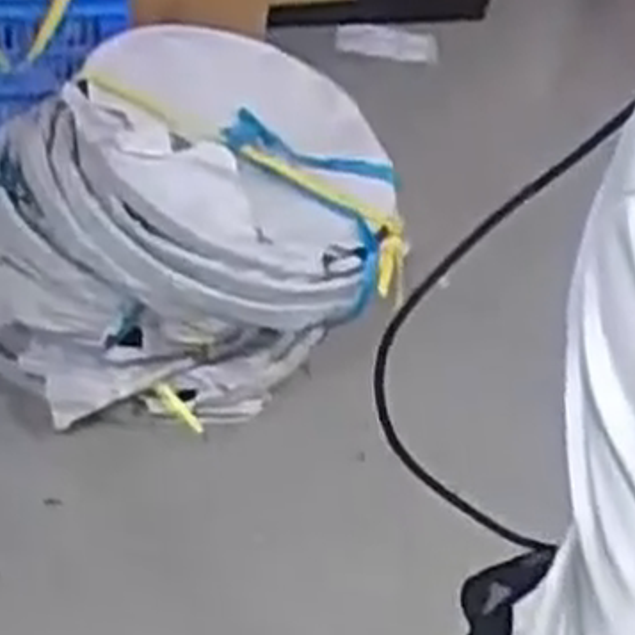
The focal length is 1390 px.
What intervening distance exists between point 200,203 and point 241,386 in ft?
0.855

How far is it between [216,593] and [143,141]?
21.51 inches

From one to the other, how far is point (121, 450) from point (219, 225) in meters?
0.314

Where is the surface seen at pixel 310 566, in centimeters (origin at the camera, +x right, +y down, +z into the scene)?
(-0.8, 30.2, 166.5)

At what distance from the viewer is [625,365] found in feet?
1.573

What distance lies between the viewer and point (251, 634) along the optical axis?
1.574 metres

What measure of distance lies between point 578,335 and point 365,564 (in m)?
1.208

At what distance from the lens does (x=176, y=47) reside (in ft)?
6.153

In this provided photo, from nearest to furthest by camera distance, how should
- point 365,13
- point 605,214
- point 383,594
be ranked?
1. point 605,214
2. point 383,594
3. point 365,13

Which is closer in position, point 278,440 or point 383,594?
point 383,594

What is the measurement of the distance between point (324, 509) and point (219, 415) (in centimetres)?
18.8

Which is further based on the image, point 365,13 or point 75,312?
point 365,13

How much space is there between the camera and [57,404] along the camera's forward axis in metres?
1.716

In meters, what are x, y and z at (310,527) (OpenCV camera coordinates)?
(-0.009, 0.262, 1.716)

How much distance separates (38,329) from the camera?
1.718 m

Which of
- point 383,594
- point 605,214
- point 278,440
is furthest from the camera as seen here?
point 278,440

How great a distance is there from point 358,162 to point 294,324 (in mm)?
261

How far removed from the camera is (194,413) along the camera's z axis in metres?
1.785

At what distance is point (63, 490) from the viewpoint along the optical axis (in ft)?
5.484

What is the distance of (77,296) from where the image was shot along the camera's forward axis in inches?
65.80

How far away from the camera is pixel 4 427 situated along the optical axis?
171.6 cm

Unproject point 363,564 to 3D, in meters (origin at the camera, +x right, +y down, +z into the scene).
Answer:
(0.056, 0.299, 1.667)

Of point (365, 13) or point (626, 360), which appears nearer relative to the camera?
point (626, 360)
